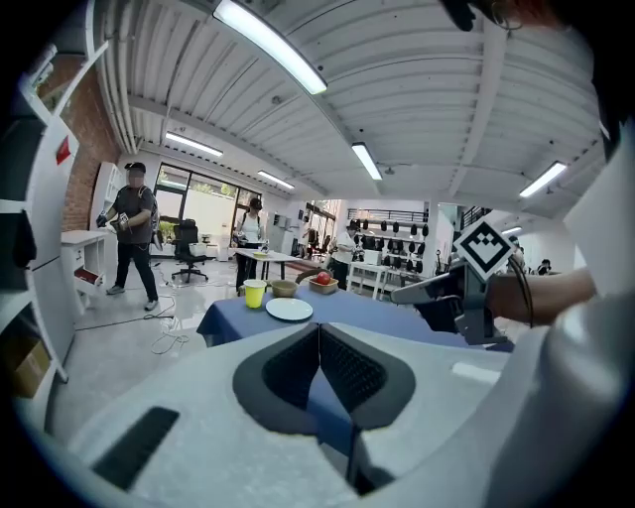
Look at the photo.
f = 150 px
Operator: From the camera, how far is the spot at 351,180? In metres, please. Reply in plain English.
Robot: Approximately 3.86 m.
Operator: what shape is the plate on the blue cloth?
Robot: round
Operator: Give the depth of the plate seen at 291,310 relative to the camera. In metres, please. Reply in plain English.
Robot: Approximately 0.46 m.
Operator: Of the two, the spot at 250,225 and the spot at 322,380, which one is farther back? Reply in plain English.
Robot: That would be the spot at 250,225.
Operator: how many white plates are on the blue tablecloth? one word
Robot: One
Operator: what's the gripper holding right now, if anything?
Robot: nothing, it's empty
